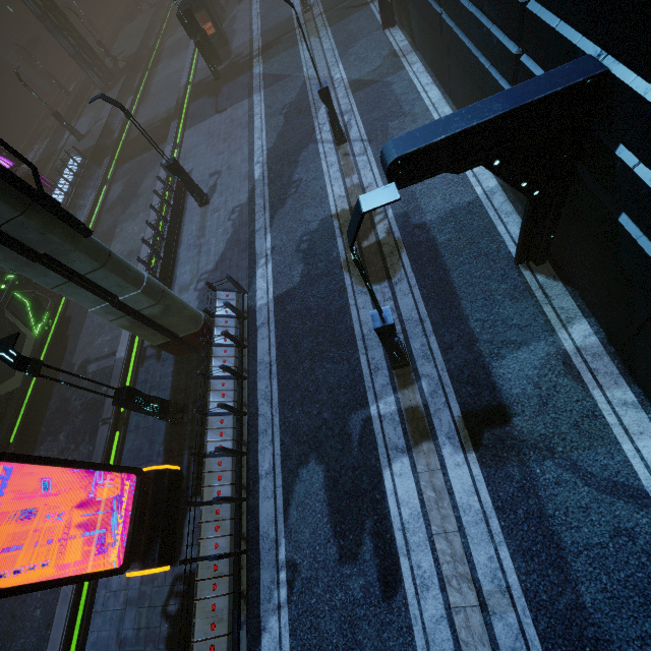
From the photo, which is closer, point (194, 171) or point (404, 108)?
point (404, 108)

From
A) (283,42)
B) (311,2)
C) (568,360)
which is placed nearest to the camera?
(568,360)

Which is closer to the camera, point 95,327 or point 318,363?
point 318,363

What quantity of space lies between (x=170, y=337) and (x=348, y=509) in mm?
7711

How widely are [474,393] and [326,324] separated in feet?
15.9

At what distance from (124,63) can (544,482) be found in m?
50.7

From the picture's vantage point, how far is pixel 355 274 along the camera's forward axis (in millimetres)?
11312

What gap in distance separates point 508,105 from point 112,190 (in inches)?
1103

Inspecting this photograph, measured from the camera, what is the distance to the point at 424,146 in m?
5.75

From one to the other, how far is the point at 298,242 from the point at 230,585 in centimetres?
1102

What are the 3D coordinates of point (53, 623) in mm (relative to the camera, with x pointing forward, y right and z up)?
(9805, -8196, -8962)

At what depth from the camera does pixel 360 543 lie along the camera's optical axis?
7613 millimetres

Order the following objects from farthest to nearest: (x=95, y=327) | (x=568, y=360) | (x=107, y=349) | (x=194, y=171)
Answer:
(x=194, y=171), (x=95, y=327), (x=107, y=349), (x=568, y=360)

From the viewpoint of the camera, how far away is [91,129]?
98.8 feet

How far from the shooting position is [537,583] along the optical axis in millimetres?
6273

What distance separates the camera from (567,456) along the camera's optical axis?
22.9 feet

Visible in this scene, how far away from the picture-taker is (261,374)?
10781 millimetres

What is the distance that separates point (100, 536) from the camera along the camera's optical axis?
11195 millimetres

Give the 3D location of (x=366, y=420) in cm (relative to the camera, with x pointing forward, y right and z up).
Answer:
(887, 112, -259)

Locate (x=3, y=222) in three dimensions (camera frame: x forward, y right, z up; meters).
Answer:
(6.77, -6.70, 2.15)

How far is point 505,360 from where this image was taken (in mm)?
8305

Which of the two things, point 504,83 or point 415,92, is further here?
point 415,92

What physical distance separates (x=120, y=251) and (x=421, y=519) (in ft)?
70.3
